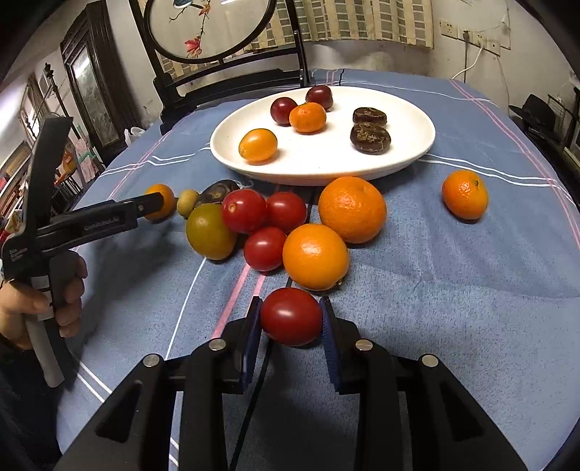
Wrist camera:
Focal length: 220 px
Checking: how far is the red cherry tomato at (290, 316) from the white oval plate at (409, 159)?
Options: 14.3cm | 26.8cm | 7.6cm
14.3cm
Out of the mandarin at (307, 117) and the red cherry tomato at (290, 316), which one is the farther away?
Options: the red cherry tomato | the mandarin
the mandarin
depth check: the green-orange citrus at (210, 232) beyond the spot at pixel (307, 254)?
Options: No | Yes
Yes
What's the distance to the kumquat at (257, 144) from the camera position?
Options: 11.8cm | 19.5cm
19.5cm
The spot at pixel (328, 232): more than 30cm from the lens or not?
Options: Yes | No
No
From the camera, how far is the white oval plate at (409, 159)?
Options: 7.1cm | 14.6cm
14.6cm
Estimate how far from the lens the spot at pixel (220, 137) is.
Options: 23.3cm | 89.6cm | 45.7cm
23.3cm
